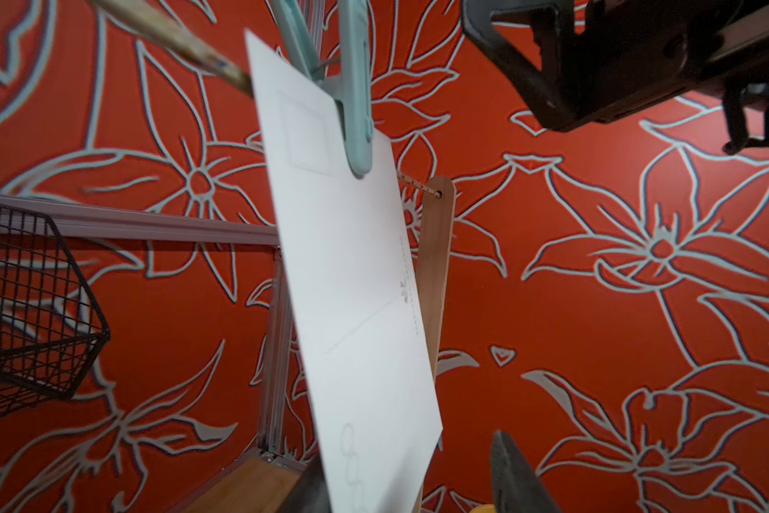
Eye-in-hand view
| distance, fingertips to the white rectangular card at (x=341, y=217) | 7.0 centimeters |
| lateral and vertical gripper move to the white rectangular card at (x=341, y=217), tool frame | left 2.4 centimeters and up 5.8 centimeters |
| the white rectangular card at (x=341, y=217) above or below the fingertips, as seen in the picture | above |
